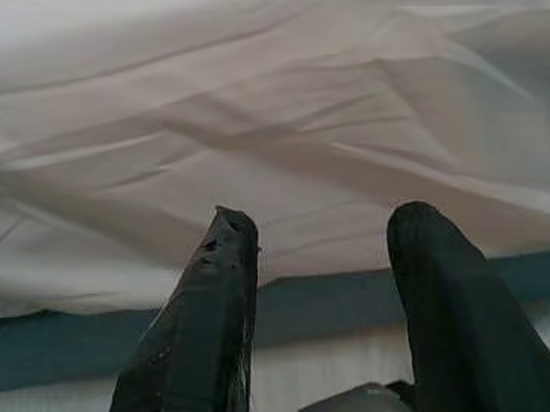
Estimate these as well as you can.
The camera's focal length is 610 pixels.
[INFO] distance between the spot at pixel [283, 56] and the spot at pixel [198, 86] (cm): 4.1
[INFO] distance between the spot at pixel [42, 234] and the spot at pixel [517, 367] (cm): 30.8
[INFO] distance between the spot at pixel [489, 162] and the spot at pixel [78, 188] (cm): 21.7
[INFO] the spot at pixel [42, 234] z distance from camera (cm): 33.5
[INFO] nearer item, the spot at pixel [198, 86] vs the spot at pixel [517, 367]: spot at pixel [517, 367]
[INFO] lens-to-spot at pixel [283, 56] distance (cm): 26.4
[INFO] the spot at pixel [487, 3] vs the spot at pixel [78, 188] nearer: spot at pixel [487, 3]
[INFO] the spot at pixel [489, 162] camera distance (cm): 33.1
